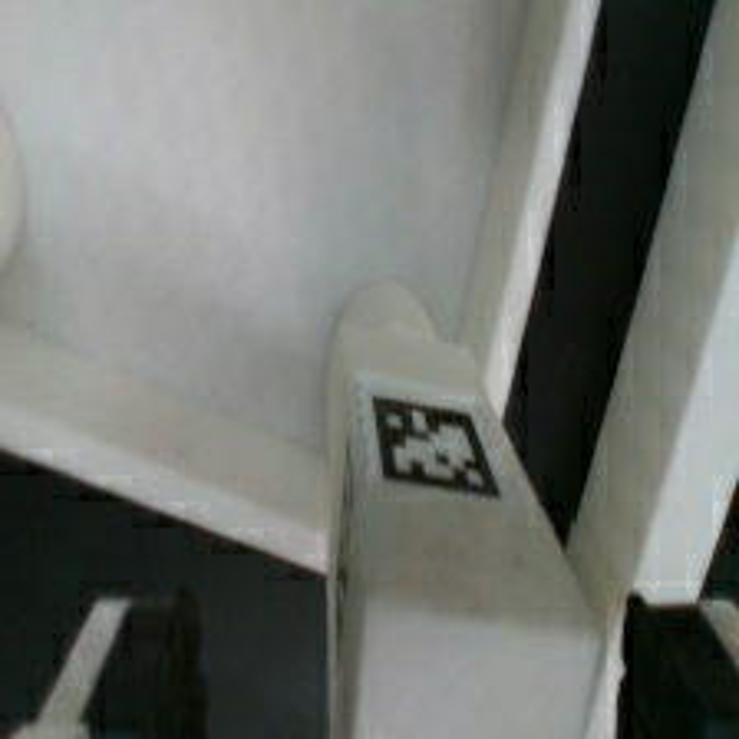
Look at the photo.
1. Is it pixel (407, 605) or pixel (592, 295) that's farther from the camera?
That would be pixel (592, 295).
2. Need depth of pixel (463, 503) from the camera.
It's 80 millimeters away.
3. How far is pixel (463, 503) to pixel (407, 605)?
The distance is about 20 millimeters.
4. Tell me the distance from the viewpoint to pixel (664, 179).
Close to 155 millimeters.
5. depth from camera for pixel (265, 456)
The depth is 146 millimeters.
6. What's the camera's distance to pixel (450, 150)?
That's 144 millimeters.
